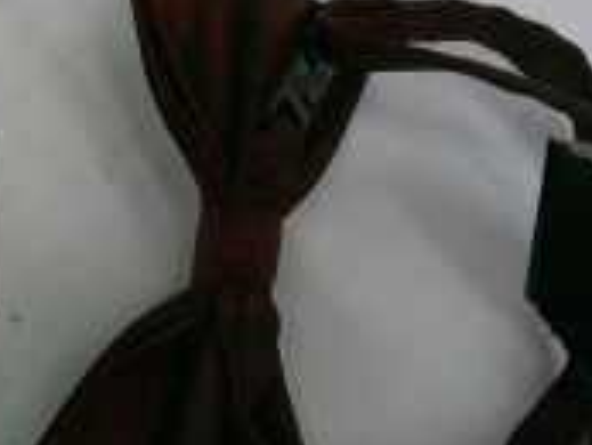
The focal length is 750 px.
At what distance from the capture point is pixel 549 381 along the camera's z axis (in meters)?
0.167

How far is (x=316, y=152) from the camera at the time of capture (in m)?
0.162

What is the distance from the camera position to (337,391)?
15.7cm

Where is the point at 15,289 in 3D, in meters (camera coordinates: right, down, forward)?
(-0.058, 0.014, 0.147)

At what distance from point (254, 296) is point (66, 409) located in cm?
4.1

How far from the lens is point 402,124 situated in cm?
17.5

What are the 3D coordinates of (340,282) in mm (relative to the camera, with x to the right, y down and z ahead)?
(9, 12, 162)

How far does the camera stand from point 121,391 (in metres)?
0.137

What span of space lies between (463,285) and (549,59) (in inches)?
2.38

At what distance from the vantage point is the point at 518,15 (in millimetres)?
187

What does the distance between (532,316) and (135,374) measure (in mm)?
86

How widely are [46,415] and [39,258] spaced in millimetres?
31

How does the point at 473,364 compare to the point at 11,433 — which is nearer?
the point at 11,433

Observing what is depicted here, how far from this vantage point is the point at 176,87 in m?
0.155

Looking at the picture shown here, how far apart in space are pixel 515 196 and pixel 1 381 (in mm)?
118

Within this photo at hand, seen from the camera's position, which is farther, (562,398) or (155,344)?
(562,398)

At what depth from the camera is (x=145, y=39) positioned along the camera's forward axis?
0.156 metres

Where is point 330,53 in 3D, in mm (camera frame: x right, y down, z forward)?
(7, -37, 161)

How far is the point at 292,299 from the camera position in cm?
15.9

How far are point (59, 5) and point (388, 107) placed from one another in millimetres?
80
